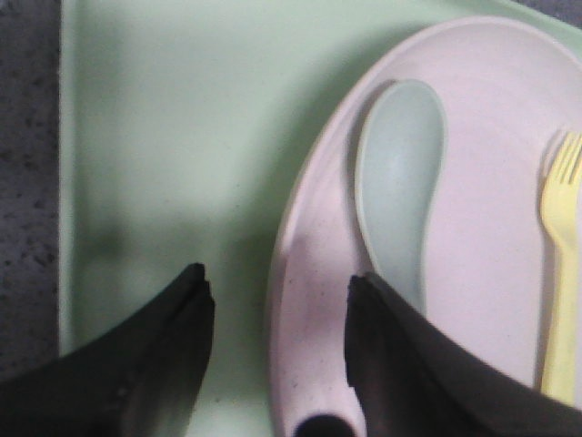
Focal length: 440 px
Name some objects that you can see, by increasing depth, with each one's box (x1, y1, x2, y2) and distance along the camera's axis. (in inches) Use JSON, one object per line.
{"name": "light green tray", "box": [60, 0, 582, 437], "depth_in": 5.3}
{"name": "light green spoon", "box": [355, 80, 447, 312], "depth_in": 6.9}
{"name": "pink plate", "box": [269, 16, 582, 437], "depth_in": 8.4}
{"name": "yellow fork", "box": [540, 133, 582, 405], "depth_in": 8.8}

